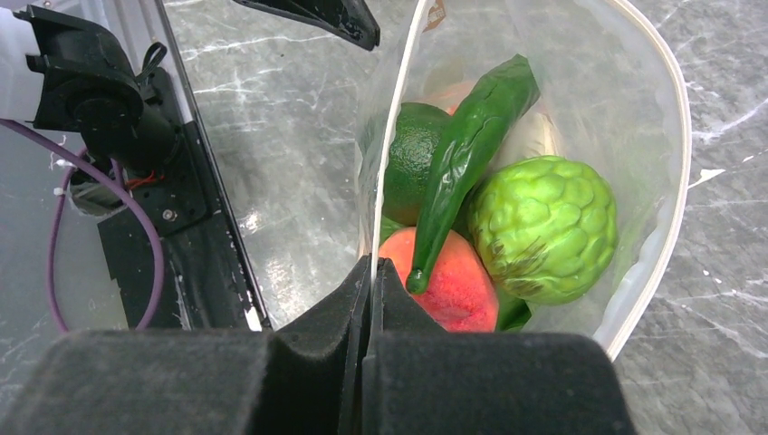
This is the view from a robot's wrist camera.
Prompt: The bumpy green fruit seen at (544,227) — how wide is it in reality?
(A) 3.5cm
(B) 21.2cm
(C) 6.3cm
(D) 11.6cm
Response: C

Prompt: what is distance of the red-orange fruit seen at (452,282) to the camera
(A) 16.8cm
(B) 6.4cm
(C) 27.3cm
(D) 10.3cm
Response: A

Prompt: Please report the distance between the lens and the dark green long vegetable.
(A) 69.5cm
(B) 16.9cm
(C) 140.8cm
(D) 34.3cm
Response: B

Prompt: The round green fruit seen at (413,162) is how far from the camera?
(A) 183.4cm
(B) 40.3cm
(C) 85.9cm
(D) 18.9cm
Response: D

